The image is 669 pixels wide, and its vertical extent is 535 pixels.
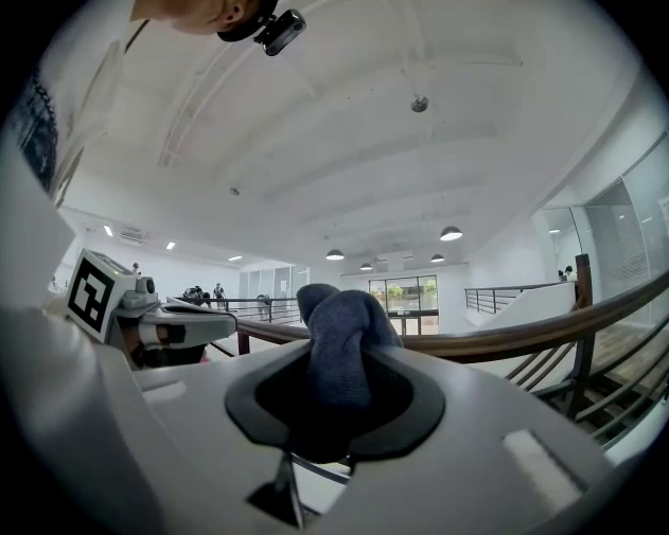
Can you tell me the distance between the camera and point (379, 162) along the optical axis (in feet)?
8.380

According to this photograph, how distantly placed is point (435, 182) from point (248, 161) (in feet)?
12.439

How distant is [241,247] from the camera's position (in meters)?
3.560

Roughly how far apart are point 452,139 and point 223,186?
4.492m

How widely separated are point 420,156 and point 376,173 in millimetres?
890

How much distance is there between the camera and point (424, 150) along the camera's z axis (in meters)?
2.138

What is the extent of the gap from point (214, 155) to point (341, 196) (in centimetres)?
278.8

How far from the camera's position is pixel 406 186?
10.218ft

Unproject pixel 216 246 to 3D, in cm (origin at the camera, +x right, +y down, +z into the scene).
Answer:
(-257.1, -44.7, 303.5)

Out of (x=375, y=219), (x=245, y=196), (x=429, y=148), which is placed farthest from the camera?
(x=375, y=219)

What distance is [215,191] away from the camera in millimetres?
2811

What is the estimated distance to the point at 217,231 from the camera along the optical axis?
302.8 centimetres

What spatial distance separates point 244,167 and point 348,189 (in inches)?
87.10

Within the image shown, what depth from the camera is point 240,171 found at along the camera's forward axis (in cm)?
259.2

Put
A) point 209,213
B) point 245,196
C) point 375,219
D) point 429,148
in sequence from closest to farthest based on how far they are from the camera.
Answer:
1. point 429,148
2. point 209,213
3. point 245,196
4. point 375,219

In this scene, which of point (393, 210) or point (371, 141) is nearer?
point (371, 141)

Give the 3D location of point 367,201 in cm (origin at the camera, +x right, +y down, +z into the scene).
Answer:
(81.8, -164.8, 376.0)

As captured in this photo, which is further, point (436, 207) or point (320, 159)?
point (436, 207)

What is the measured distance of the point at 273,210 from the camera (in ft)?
13.352

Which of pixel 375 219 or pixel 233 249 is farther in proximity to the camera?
pixel 375 219

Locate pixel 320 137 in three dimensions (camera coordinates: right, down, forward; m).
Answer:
(-0.231, -2.036, 2.066)

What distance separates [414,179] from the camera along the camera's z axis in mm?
2868

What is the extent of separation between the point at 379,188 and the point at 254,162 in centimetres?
260.4
